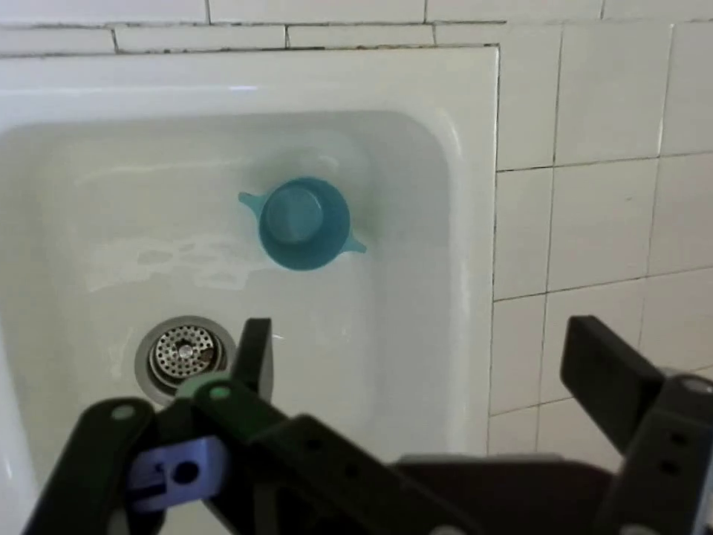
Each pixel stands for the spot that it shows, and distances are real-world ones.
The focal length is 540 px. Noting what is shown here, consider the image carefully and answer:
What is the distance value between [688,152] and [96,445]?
571 mm

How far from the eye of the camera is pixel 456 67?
42.7cm

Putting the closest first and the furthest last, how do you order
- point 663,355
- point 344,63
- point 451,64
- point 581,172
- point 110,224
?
point 344,63, point 451,64, point 581,172, point 110,224, point 663,355

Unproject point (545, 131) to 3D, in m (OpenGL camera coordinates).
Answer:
(0.157, 0.114, -0.470)

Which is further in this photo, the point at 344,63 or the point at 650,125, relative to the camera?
the point at 650,125

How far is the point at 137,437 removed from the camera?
0.098 meters

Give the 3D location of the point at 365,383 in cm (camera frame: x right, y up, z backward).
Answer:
(1.0, -13.9, -65.4)

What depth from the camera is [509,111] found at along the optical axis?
17.90 inches

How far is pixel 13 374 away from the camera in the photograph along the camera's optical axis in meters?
0.401

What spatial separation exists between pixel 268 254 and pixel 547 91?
0.299 meters

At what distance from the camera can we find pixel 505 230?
480 mm

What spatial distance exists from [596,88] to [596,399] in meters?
0.403

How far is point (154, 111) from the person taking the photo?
354 mm

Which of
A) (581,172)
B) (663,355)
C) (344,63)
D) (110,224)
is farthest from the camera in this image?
(663,355)

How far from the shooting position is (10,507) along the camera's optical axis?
0.409 m

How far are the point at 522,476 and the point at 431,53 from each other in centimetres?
37.8

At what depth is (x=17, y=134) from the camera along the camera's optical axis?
1.138 feet

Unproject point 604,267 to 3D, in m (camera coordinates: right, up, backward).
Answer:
(0.229, 0.000, -0.523)

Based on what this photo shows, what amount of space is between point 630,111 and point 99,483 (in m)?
0.523

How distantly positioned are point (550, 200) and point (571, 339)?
0.355 m

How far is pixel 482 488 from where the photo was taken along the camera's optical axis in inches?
3.61

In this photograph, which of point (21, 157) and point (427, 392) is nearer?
point (21, 157)
